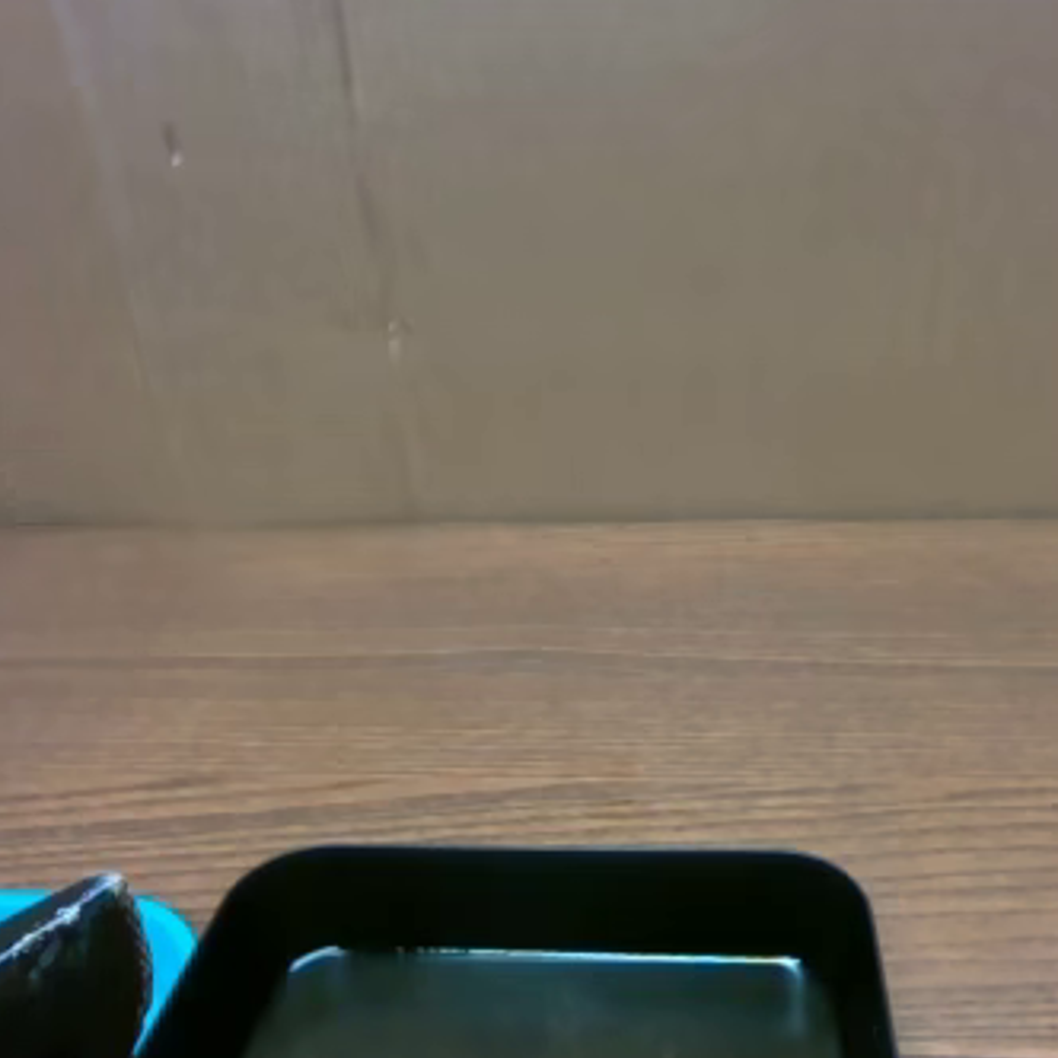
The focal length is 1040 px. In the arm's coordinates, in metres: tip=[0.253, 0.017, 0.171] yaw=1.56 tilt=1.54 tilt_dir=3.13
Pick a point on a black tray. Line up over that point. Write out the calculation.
Black tray: at (533, 909)
Where the gripper would land: below the image
Gap right in the image: about -0.040 m
Gap up in the image: about 0.171 m
Image right, in the arm's axes = (cos(yaw), sin(yaw)) = (cos(1.56), sin(1.56)) = (0.011, 1.000)
Image up, in the arm's axes = (-sin(yaw), cos(yaw)) = (-1.000, 0.011)
Move = gap right * image right + gap up * image up = -0.040 * (0.011, 1.000) + 0.171 * (-1.000, 0.011) = (-0.171, -0.038) m
Target = tip + move = (0.253, 0.017) + (-0.171, -0.038) = (0.082, -0.021) m
Distance to move = sqrt((-0.171)^2 + (-0.038)^2) = 0.175 m
Lined up already (within 0.02 m)? 0.175 >= 0.02, so no
